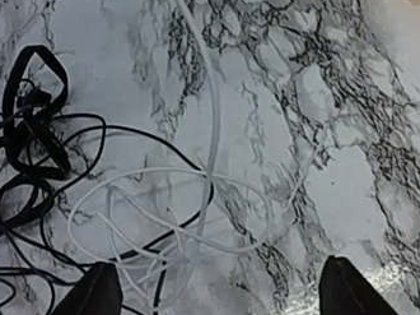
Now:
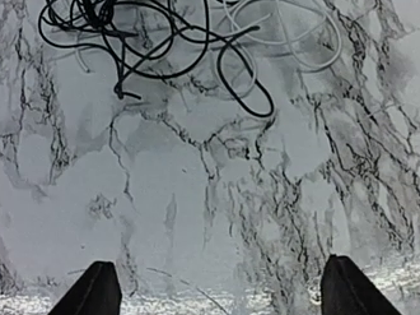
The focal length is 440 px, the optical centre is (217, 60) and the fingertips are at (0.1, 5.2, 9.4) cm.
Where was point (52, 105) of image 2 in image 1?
out of view
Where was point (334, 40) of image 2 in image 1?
[249, 277]
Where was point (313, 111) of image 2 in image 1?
out of view
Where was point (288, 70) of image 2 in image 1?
out of view
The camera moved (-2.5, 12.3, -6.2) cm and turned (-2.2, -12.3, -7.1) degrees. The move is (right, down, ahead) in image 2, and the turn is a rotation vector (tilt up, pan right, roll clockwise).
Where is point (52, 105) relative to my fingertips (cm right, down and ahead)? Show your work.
In image 1: out of view, so can't triangulate
Estimated depth ≈ 28.0 cm
Right of the camera ≈ -11.0 cm
Down from the camera ≈ 3.0 cm
Offset = (right, down, depth) − fingertips = (-11.0, 3.0, 28.0) − (0.1, 5.2, 9.4) = (-11.1, -2.2, 18.6) cm
Is that point where the fingertips would close? no
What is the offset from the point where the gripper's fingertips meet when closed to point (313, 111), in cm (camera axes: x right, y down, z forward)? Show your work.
In image 1: out of view, so can't triangulate
Estimated depth ≈ 25.0 cm
Right of the camera = (x − centre x) × depth ÷ focal length = (313 − 217) × 25.0 ÷ 440 = 5.5 cm
Down from the camera = (y − centre y) × depth ÷ focal length = (111 − 60) × 25.0 ÷ 440 = 2.9 cm
Offset = (right, down, depth) − fingertips = (5.5, 2.9, 25.0) − (0.1, 5.2, 9.4) = (5.4, -2.3, 15.6) cm
Is that point where the fingertips would close? no
